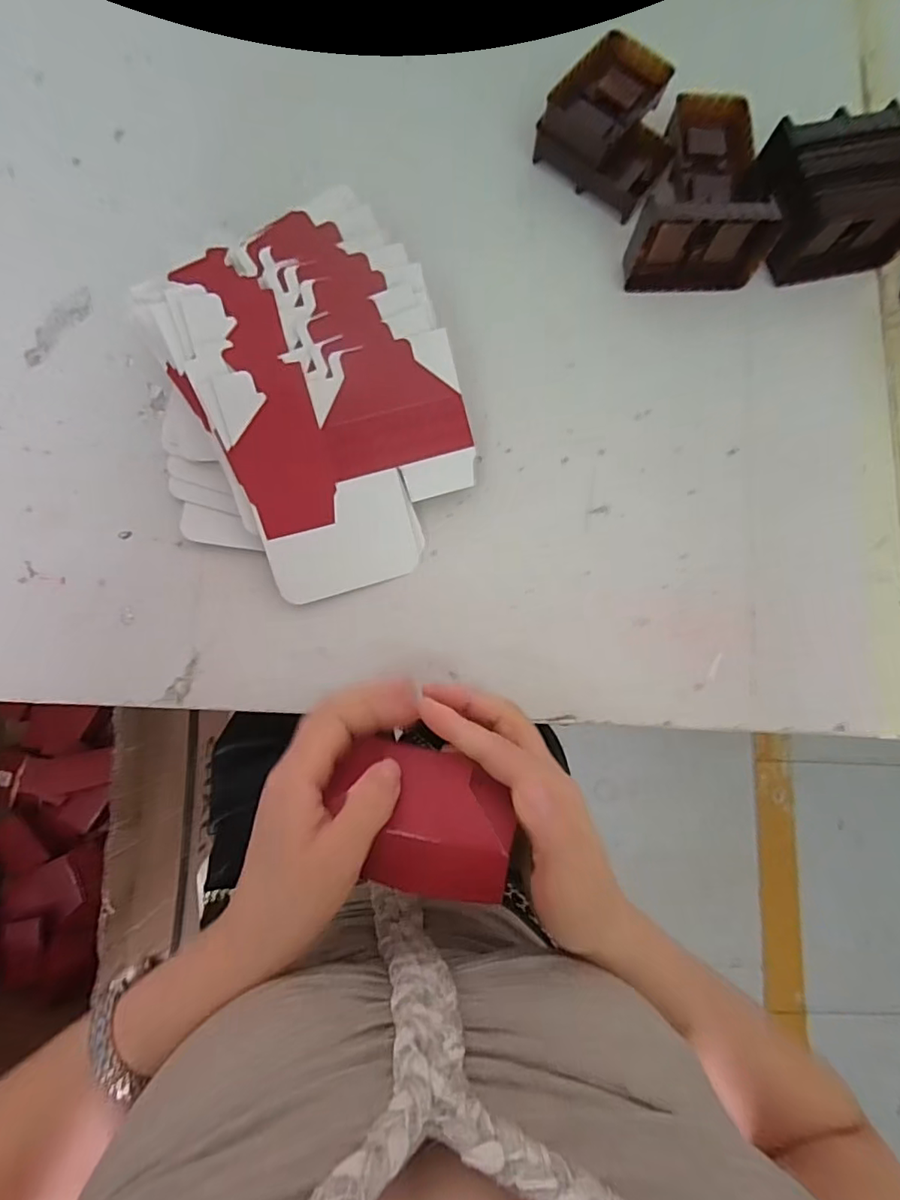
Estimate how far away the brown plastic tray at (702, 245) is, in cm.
39.1
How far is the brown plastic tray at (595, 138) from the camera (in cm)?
41.0
